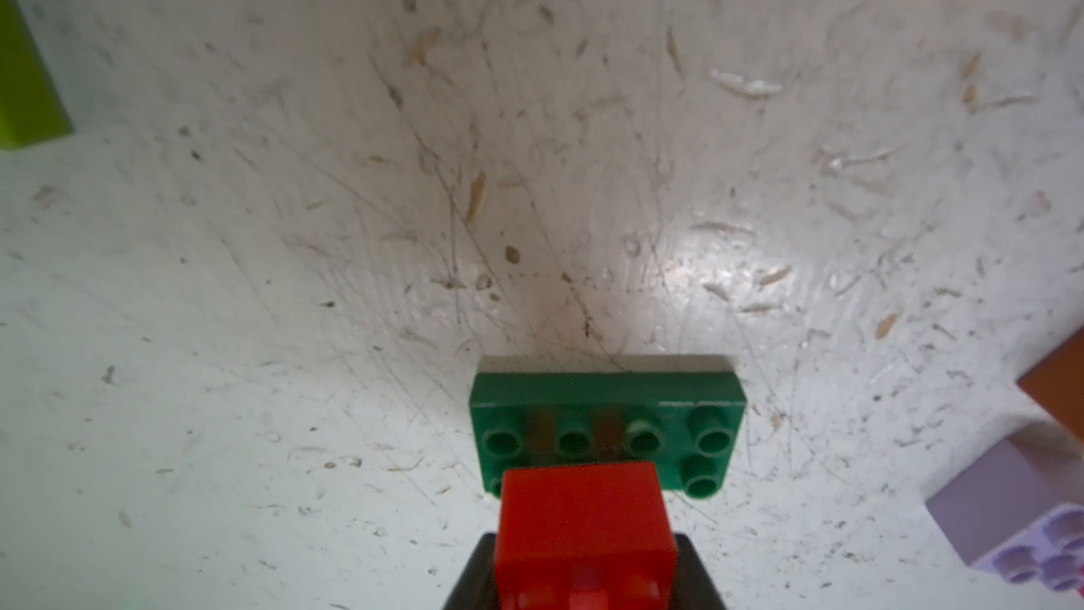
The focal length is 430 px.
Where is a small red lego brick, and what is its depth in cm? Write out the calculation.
Pixel: (585, 562)
Edge pixels: (496, 579), (675, 570)
Apparent size = √((675 - 496)² + (579 - 570)²) = 179 px
Real size ≈ 3.1 cm
Depth = focal length · real size / apparent size = 430 · 3.1 / 179 = 7.4 cm
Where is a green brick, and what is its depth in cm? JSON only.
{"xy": [546, 419], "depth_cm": 9.8}
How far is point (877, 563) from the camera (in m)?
0.156
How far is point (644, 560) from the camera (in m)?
0.074
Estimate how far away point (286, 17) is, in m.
0.065
